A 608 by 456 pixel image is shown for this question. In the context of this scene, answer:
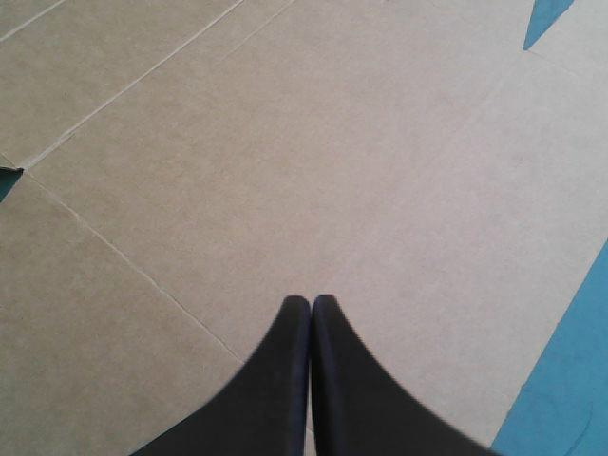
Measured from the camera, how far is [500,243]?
259 mm

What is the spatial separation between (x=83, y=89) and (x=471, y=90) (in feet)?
0.82

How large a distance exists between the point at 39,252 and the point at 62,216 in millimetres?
22

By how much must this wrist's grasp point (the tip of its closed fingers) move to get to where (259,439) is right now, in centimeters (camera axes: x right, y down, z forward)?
(-0.7, -0.2, -6.0)

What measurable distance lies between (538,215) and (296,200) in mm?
137

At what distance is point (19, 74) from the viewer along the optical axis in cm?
30.0

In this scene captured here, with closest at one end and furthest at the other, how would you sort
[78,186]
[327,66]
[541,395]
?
[541,395]
[78,186]
[327,66]

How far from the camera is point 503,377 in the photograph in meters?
0.23

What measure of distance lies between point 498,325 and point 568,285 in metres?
0.05

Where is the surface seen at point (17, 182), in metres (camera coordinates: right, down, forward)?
(-0.160, -0.013, 0.265)

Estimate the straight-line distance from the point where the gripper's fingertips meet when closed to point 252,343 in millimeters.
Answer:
115

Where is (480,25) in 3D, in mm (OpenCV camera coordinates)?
(126, -129, 338)

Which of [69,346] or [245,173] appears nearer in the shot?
[69,346]

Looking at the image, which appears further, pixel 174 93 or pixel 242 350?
pixel 174 93

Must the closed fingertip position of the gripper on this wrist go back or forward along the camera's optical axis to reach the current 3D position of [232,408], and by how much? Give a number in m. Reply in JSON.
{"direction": "back", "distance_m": 0.051}

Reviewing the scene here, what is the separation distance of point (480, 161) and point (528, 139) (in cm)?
3.8

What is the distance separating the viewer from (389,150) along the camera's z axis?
0.29 meters

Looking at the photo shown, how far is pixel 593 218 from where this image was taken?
10.56 inches

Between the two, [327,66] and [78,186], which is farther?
[327,66]

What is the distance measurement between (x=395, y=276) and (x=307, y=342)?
0.525 feet

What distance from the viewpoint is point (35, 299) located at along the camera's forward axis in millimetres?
235

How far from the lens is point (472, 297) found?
24.4 cm

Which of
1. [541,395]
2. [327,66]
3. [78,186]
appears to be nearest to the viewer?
[541,395]

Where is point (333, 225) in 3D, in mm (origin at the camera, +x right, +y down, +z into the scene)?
(17, 11, 260)

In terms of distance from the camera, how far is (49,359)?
22.2cm

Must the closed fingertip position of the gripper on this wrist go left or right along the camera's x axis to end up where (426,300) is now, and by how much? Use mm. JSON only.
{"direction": "right", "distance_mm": 62}

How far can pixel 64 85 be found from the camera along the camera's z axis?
0.978ft
